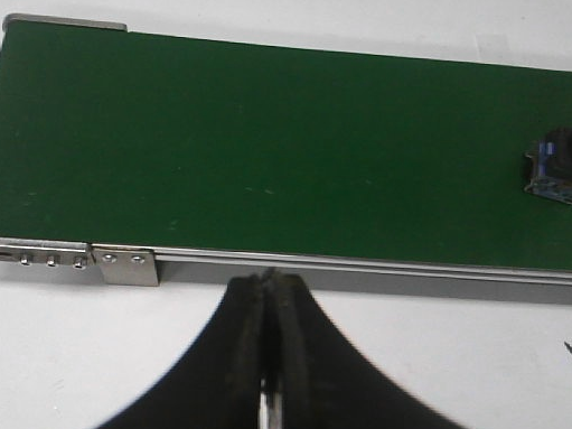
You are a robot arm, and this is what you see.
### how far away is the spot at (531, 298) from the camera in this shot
40.0 cm.

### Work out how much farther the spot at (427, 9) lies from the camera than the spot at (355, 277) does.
10.6 cm.

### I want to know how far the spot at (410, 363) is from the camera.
37.0 cm.

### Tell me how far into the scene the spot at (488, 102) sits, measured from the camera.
37.5 cm.

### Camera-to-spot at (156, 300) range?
36.0 cm.

